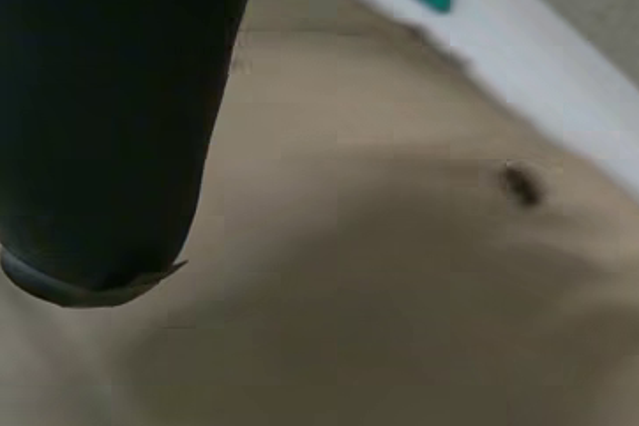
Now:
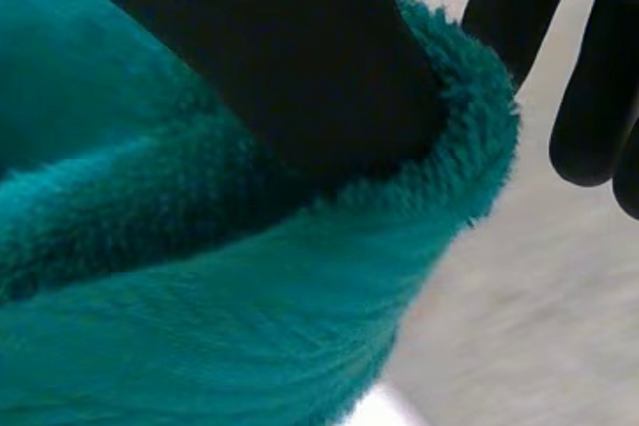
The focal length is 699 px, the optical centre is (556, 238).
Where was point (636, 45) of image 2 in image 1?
moved
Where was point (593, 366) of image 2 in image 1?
out of view
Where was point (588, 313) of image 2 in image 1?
out of view
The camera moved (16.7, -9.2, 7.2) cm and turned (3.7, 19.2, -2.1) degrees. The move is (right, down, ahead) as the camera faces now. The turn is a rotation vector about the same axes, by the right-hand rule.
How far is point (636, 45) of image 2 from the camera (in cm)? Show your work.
In image 1: it moved, so can't triangulate
Estimated depth ~ 13.4 cm
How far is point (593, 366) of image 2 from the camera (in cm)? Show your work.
In image 1: out of view, so can't triangulate
Estimated depth ~ 61.2 cm
